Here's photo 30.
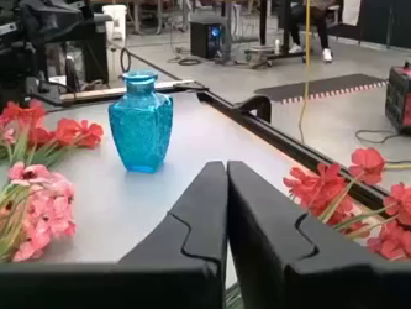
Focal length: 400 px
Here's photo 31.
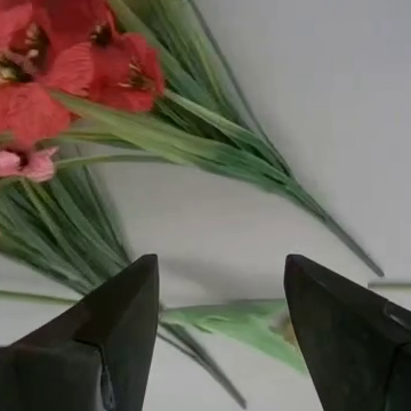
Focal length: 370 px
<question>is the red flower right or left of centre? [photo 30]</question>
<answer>right</answer>
